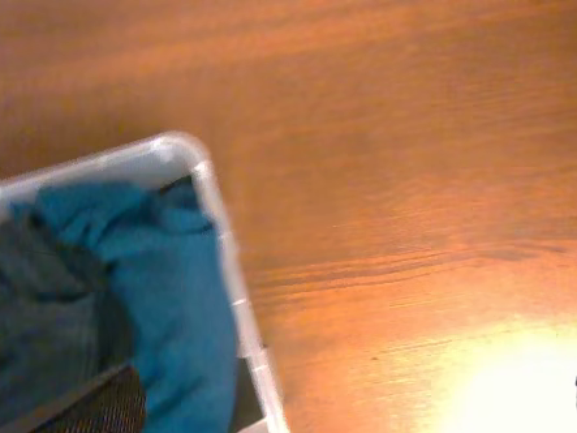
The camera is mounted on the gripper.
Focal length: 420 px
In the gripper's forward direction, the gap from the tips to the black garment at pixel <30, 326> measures 6.9 inches.
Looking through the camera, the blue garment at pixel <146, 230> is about 12.0 inches away.
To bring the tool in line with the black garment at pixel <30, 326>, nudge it left.
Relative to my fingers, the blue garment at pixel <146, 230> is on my left.
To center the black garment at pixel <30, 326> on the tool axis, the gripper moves 9.0 inches to the left and 4.6 inches down.
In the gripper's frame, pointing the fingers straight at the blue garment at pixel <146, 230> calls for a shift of 5.7 inches to the left and 2.1 inches down.
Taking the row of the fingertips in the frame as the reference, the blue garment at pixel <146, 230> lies above it.
